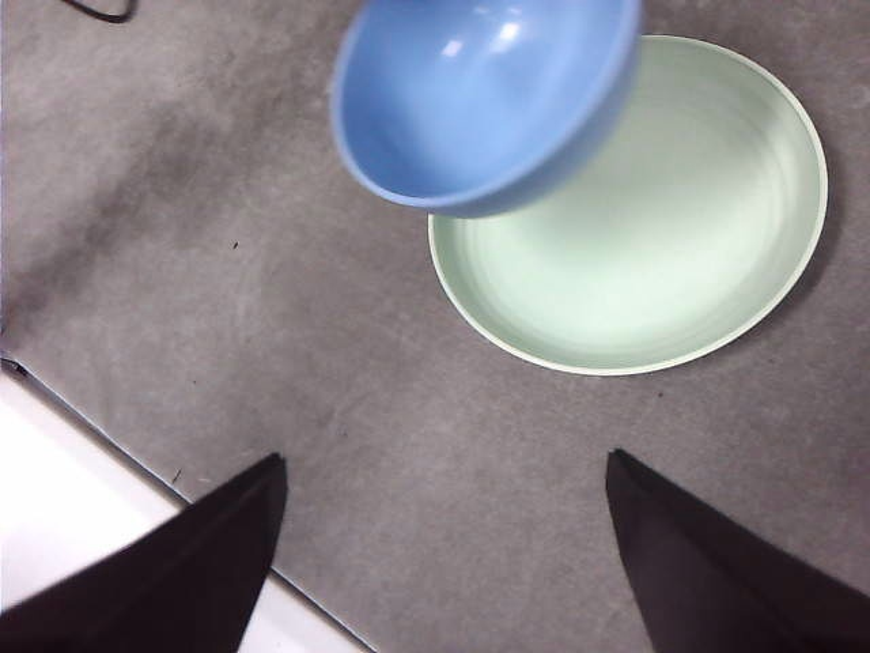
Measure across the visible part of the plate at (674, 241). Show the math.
Actual size ≈ 18.9 cm
Opposite edges: (501, 347), (796, 99)
Size in the image = √((796 - 501)² + (347 - 99)²) = 385 px
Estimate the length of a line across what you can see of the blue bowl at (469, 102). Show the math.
Actual size ≈ 12.7 cm
Opposite edges: (332, 108), (620, 108)
Size in the image = 620 - 332 = 288 px
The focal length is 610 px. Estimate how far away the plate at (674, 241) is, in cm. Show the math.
Depth = focal length · actual size / size in the image = 610 · 18.9 / 385 = 29.9 cm
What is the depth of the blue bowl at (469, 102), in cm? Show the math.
Depth = focal length · actual size / size in the image = 610 · 12.7 / 288 = 26.9 cm
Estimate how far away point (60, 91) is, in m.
0.562
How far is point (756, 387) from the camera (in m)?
0.289
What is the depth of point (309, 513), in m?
0.341
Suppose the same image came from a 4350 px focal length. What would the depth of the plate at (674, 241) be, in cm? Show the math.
Depth = focal length · actual size / size in the image = 4350 · 18.9 / 385 = 213.5 cm
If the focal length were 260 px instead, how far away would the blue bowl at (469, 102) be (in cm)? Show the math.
Depth = focal length · actual size / size in the image = 260 · 12.7 / 288 = 11.5 cm
